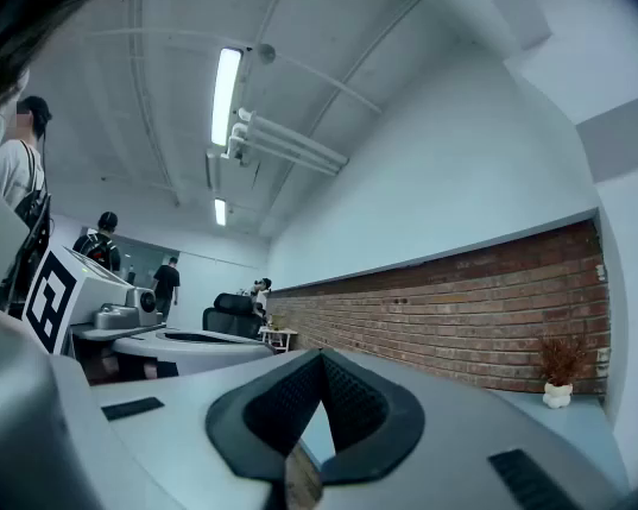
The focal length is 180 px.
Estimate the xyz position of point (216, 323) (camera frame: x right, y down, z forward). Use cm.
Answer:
(-89.3, 59.5, 138.2)

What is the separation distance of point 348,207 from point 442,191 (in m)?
0.992

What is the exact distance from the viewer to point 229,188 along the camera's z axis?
2.794 m

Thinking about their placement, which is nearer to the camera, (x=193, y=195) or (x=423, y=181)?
(x=423, y=181)

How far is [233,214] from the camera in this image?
4.257m

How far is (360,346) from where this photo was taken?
1.341m

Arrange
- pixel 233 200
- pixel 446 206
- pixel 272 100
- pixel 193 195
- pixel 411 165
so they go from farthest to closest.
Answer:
pixel 193 195 → pixel 233 200 → pixel 272 100 → pixel 411 165 → pixel 446 206

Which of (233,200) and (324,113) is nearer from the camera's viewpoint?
(324,113)

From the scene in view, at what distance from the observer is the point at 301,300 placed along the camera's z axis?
2.674 meters

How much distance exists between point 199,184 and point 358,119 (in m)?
3.520

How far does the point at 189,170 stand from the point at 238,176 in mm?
1617

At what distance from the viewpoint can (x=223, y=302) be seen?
4.861 feet

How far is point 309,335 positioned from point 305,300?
1.703ft

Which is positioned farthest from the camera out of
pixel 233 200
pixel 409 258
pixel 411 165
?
pixel 233 200

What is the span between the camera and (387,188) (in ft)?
4.273

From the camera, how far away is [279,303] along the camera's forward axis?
363.8 cm

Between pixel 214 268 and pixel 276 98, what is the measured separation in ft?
13.772

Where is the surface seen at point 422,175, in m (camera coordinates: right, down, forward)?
(0.665, -0.520, 1.015)

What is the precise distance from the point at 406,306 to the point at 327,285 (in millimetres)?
1105

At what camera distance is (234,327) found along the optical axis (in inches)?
55.17

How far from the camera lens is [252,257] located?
4.861 m

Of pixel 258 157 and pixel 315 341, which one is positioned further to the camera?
pixel 258 157

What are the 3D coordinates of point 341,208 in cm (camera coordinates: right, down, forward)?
(24.2, -50.0, 188.9)
